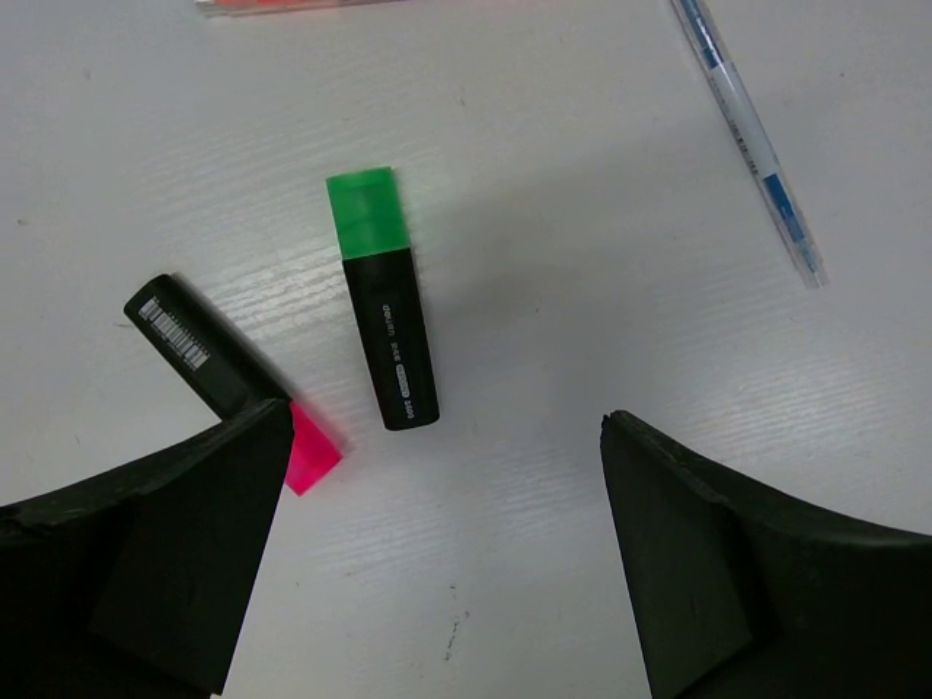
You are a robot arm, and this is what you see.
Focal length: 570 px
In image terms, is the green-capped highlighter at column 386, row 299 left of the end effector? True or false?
True
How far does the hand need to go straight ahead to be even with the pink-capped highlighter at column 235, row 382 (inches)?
2.1in
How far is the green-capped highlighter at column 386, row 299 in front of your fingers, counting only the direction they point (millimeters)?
77mm
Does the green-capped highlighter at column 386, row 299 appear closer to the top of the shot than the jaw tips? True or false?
True
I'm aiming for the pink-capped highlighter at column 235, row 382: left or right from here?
Left
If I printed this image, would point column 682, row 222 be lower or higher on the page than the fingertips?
Higher
